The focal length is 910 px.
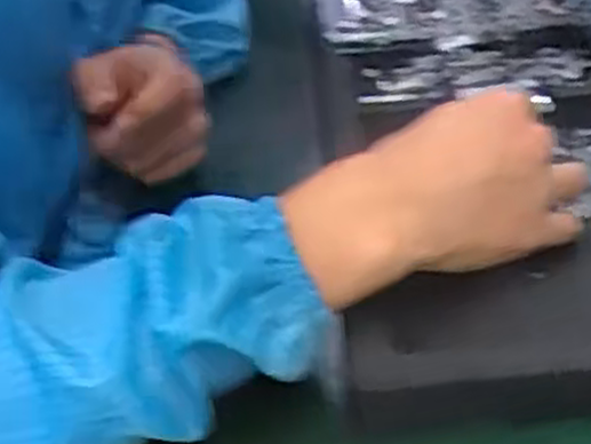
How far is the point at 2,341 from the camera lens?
382mm

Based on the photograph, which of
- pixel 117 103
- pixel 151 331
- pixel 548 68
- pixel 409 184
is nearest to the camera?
pixel 151 331

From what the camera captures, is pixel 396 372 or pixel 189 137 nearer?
pixel 396 372

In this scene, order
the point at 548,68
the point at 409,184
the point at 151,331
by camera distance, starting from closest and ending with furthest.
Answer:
the point at 151,331, the point at 409,184, the point at 548,68

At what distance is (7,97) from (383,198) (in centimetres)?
24.8

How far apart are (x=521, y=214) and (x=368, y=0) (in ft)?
1.204

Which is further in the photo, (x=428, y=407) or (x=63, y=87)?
(x=63, y=87)

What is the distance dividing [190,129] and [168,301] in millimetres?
190

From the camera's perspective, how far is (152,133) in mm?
526

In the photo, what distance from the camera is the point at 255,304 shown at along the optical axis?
0.385m

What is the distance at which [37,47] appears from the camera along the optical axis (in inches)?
21.66

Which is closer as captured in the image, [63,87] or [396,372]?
[396,372]

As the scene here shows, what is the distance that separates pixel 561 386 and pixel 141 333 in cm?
18.4

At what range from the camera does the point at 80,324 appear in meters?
0.387

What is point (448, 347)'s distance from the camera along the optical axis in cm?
40.6

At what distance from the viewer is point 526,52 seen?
26.88 inches

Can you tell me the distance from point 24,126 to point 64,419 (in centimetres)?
24.3

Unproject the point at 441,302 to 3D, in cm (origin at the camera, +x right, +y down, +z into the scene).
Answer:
(6.9, 3.8, 42.4)

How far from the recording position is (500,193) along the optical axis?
0.432 m

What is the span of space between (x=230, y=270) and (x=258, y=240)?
0.023 m

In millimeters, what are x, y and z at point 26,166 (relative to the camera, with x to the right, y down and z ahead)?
(-161, -33, 563)

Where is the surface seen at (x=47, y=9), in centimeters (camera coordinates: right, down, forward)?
(-14.5, -12.5, 54.7)

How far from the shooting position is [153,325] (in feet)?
1.216
